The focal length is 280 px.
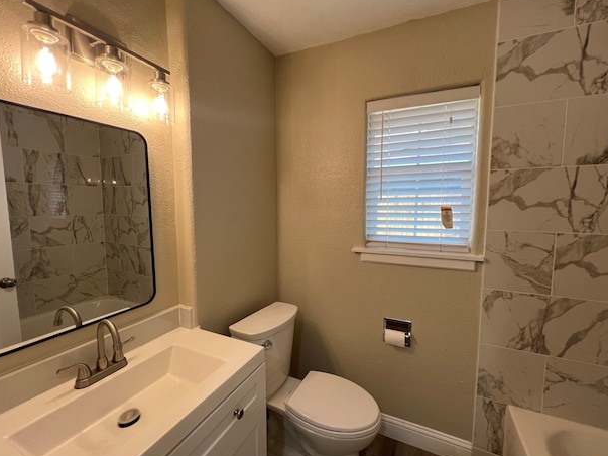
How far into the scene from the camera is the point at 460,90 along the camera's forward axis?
137 centimetres

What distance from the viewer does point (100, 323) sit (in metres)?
0.97

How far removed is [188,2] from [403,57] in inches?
42.5

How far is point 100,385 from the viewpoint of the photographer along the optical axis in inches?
36.8

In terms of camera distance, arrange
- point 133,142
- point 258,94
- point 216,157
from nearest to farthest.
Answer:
point 133,142 < point 216,157 < point 258,94

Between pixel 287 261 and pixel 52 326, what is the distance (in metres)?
1.22

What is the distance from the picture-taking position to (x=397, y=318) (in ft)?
5.26

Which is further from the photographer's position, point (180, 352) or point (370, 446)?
point (370, 446)

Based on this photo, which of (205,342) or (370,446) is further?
(370,446)

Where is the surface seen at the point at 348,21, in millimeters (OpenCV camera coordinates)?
(236, -1092, 1457)

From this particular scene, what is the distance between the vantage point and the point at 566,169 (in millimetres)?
1206

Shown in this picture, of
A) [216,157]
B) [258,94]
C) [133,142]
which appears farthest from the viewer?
[258,94]

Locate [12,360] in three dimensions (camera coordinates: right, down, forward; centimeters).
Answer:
(-87, 39, 84)

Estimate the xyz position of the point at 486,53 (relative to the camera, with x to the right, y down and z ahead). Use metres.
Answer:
(0.88, -0.84, 1.31)

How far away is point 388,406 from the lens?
5.55 feet

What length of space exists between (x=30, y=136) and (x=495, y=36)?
6.27 feet

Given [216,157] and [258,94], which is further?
[258,94]

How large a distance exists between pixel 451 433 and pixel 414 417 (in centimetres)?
19

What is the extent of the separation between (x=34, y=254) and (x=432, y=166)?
5.62ft

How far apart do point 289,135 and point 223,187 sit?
2.05 feet

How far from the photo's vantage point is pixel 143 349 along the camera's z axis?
1162mm

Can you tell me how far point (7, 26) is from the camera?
2.65 feet

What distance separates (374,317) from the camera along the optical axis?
5.47ft
